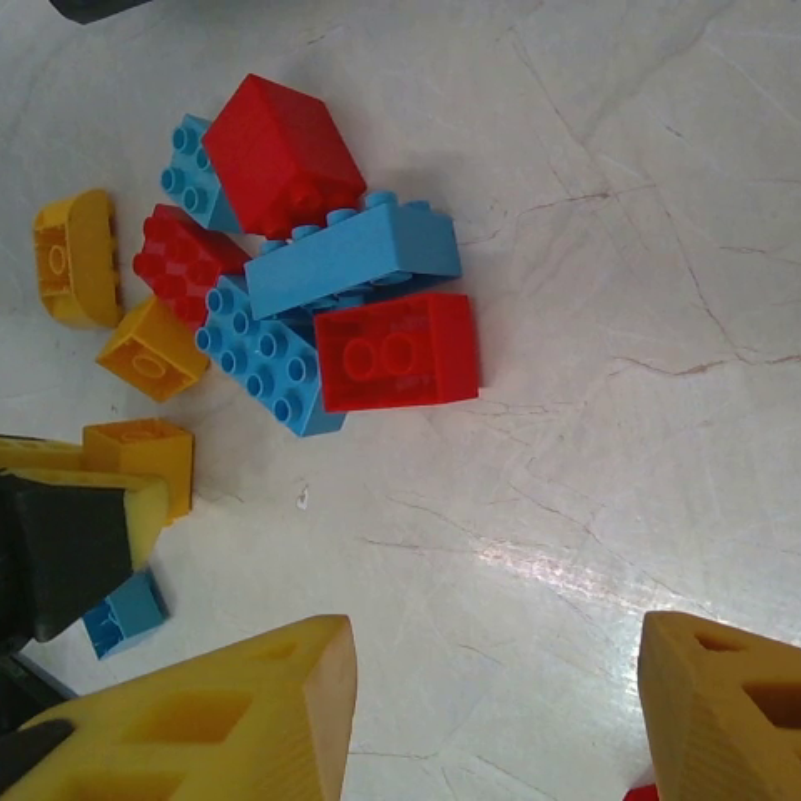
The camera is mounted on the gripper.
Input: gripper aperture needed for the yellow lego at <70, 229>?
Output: approx. 3.7 centimeters
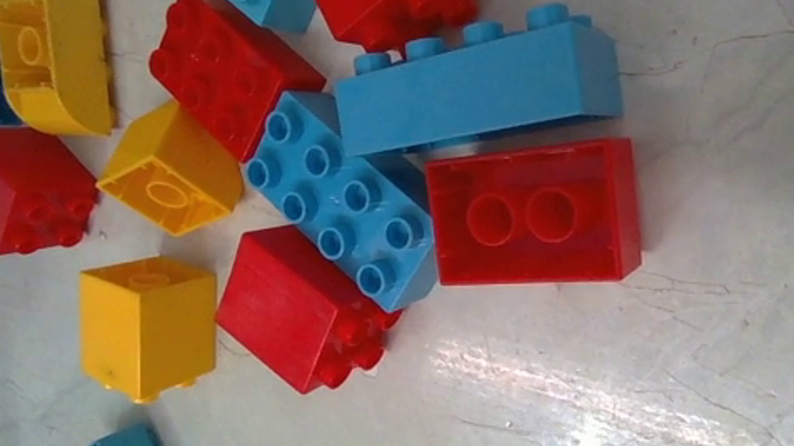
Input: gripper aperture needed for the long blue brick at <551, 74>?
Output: approx. 2.5 centimeters
